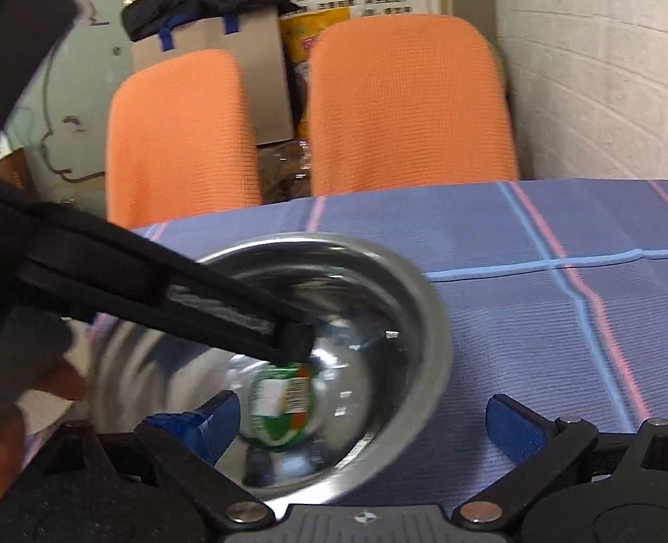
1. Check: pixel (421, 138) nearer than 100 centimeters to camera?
yes
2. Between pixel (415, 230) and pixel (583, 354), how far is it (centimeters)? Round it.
14 centimeters
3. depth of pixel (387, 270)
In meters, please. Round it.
0.16 meters
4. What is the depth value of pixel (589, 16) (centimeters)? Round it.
47 centimeters
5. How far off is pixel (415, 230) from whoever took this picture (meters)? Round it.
0.27 meters
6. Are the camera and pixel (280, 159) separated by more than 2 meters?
no
